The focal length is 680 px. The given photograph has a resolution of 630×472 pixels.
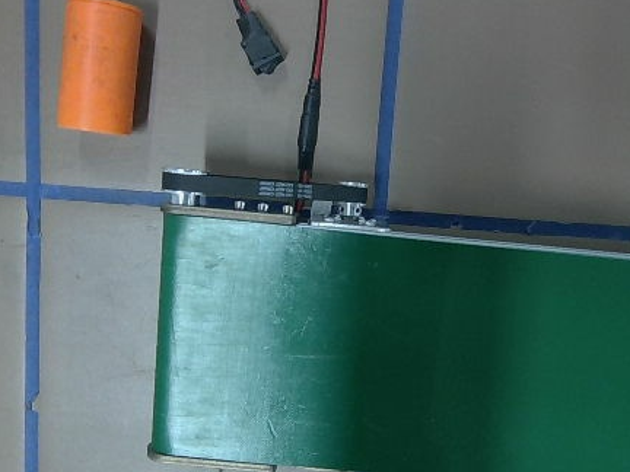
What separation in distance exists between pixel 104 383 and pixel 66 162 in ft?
0.522

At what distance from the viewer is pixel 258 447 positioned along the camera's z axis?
1.355 feet

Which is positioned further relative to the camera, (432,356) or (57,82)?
(57,82)

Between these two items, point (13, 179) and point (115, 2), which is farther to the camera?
point (13, 179)

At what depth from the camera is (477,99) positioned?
1.497 feet

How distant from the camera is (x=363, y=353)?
0.405 m

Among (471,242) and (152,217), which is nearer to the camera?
(471,242)

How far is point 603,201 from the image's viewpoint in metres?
0.459

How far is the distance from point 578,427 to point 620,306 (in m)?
0.079

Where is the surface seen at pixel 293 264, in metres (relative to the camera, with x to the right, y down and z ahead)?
(-0.012, 0.017, 0.402)

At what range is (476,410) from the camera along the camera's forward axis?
405 mm

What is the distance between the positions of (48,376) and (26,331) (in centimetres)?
3.6

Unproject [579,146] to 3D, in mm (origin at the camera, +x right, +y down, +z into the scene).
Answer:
(180, -61, 456)

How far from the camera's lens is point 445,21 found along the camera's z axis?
452mm

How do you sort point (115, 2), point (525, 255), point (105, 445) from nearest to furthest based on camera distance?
point (525, 255), point (115, 2), point (105, 445)

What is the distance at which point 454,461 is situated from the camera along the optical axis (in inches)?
16.06

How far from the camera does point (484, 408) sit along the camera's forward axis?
404 millimetres

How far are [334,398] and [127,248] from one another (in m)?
0.184

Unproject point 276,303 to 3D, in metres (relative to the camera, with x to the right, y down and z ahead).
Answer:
(-0.023, 0.041, 0.405)

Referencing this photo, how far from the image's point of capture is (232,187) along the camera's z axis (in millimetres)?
408

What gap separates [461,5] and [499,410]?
26.4 centimetres

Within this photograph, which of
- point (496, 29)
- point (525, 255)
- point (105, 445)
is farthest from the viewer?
point (105, 445)

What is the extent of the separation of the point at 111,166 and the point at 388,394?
24.4cm
